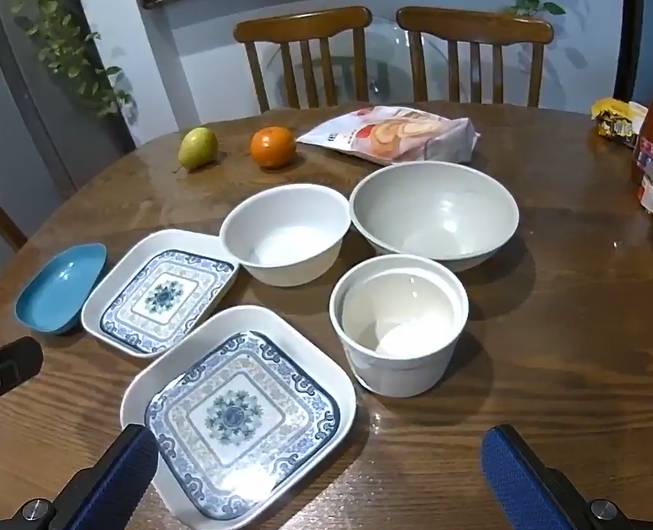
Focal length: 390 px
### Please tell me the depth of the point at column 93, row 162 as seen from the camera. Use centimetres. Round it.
I'd say 122 centimetres.

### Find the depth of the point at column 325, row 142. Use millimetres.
It's roughly 497 millimetres from the lens.

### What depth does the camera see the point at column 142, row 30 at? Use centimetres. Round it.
I'd say 107 centimetres.

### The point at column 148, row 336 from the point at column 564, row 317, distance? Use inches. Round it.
It's about 14 inches.

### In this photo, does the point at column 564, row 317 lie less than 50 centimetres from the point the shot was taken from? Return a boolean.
true

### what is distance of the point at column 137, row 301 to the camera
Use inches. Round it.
The camera is 14 inches from the point at column 137, row 301.

